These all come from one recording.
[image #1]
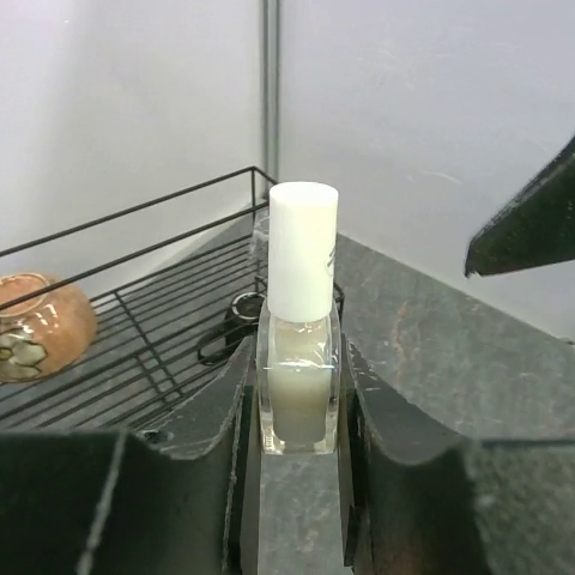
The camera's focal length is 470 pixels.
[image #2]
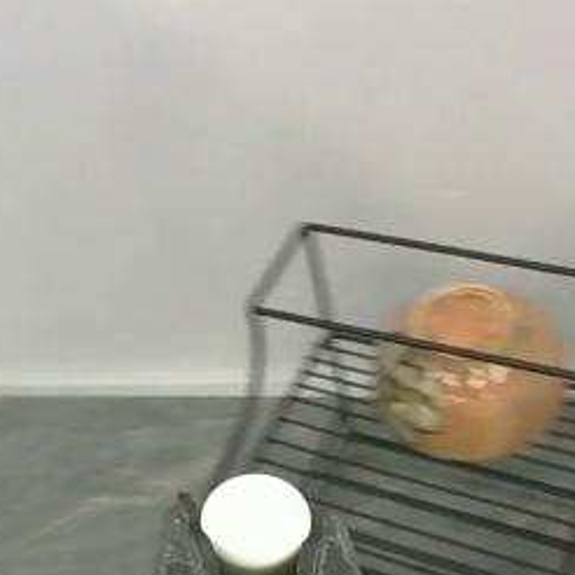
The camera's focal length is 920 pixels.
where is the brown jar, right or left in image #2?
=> right
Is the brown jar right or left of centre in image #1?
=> left
